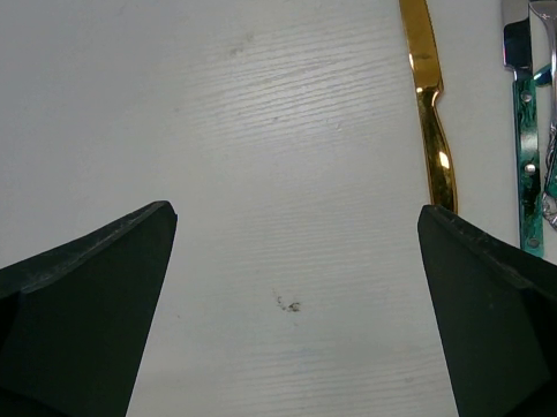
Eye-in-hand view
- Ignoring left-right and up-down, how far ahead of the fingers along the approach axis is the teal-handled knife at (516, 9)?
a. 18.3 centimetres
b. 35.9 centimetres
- a. 18.3 centimetres
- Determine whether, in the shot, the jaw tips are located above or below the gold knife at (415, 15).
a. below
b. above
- a. below
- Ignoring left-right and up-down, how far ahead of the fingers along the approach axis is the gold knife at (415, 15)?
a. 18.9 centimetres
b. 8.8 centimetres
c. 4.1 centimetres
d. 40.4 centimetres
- a. 18.9 centimetres
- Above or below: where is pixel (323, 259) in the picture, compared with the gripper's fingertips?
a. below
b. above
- a. below
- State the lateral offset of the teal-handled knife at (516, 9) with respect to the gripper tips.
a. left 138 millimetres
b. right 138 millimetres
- b. right 138 millimetres
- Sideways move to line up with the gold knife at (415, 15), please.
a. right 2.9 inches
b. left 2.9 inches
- a. right 2.9 inches
